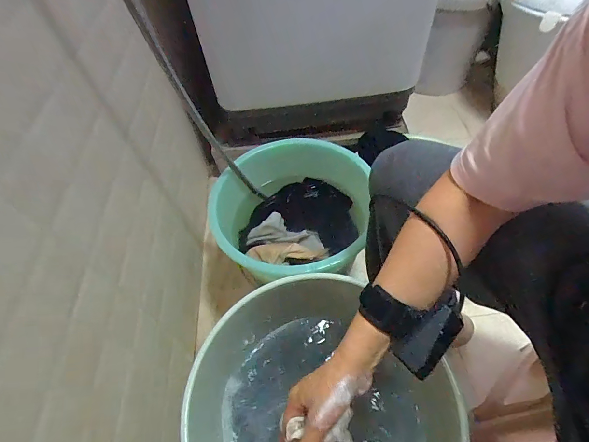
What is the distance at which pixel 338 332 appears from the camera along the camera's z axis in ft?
1.911

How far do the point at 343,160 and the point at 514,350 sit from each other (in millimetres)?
550

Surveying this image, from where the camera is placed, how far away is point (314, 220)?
79.4 cm

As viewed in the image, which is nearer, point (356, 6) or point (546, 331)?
point (546, 331)

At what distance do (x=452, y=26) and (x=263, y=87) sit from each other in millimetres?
646

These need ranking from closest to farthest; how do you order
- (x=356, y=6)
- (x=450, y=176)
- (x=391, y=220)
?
(x=450, y=176)
(x=391, y=220)
(x=356, y=6)

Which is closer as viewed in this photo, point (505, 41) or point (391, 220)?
point (391, 220)

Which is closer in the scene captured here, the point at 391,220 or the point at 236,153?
the point at 391,220

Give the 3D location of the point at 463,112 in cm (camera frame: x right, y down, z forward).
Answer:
(68.4, -43.8, 133.9)

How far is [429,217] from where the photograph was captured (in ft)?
1.132

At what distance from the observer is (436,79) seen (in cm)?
119.3

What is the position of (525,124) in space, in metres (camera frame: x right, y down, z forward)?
(0.181, -0.075, 0.258)

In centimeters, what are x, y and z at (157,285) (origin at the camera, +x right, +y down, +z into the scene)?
(-29.3, 13.9, 70.9)

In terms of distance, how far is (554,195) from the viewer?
284 millimetres

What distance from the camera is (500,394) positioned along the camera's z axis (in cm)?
61.8

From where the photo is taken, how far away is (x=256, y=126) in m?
0.990

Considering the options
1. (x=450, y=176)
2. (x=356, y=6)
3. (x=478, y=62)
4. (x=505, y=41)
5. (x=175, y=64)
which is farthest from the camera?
(x=478, y=62)

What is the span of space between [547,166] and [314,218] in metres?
0.552

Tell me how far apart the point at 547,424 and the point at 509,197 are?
1.259 ft

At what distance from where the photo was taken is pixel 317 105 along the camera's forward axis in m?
0.932

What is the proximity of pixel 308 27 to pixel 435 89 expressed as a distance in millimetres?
817

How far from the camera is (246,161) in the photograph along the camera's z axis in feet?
2.476

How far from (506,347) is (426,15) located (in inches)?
29.82
